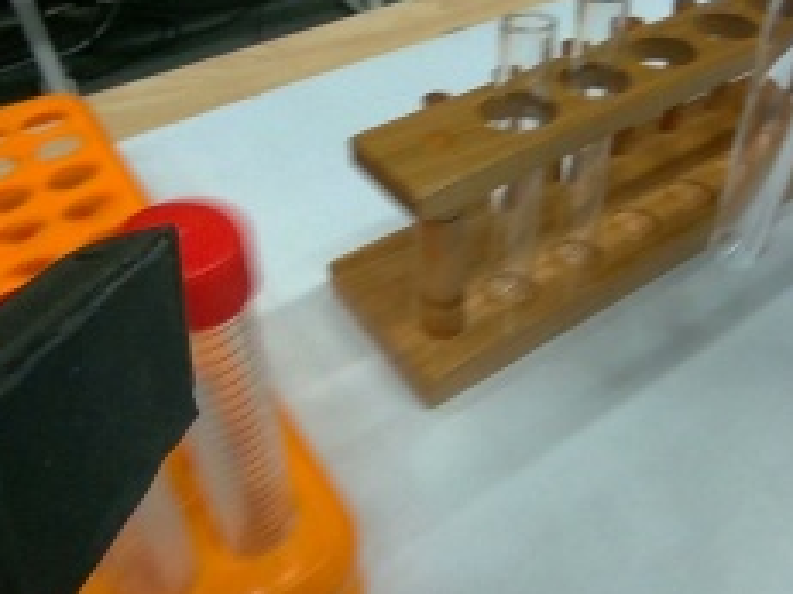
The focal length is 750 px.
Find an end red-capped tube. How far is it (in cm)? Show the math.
Position in the image: (211, 235)
Edges: (164, 202), (238, 310)
Apparent span = sqrt((238 - 164)^2 + (310 - 202)^2) = 131 px
Physical span ≈ 2.1 cm
Depth = focal length * physical span / apparent span = 750 * 2.1 / 131 = 12.0 cm
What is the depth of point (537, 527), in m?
0.208
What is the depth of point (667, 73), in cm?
23.0
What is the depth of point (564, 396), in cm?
24.2
